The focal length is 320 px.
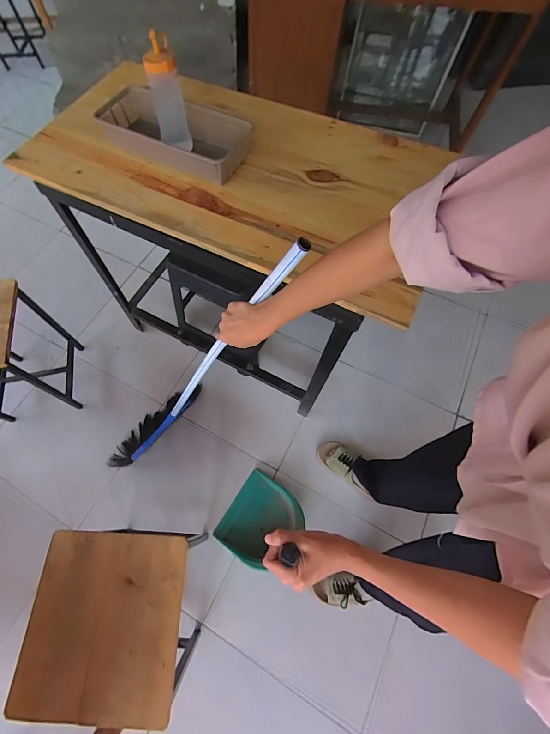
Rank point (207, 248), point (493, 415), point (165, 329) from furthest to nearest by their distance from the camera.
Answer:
point (165, 329) > point (207, 248) > point (493, 415)

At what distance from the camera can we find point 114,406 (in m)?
1.17

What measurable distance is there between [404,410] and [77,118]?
4.572 feet

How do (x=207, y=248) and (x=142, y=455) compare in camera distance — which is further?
(x=142, y=455)

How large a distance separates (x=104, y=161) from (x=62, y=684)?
41.80 inches

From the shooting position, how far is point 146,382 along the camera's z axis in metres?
1.36

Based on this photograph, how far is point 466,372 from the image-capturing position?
1289 millimetres

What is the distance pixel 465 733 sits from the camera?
100.6 centimetres

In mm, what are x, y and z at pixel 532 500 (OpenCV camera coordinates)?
(195, 101, 270)

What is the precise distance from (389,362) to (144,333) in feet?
3.29

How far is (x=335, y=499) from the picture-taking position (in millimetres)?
1133

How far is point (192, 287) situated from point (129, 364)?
0.58m

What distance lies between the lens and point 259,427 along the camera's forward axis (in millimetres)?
1204

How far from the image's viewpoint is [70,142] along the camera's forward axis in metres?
0.72

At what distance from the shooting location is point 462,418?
4.189ft

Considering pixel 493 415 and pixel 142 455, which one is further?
pixel 142 455

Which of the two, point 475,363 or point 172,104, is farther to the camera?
point 475,363

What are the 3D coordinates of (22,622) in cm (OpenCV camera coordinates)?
(-79.5, 79.6, 97.1)

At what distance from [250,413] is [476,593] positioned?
0.92m

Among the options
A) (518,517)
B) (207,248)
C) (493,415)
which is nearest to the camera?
(518,517)

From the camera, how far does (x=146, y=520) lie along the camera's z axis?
1.01 m

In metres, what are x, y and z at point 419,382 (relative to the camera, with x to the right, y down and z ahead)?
(0.548, 0.055, 1.305)

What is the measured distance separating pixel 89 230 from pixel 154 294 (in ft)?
1.38
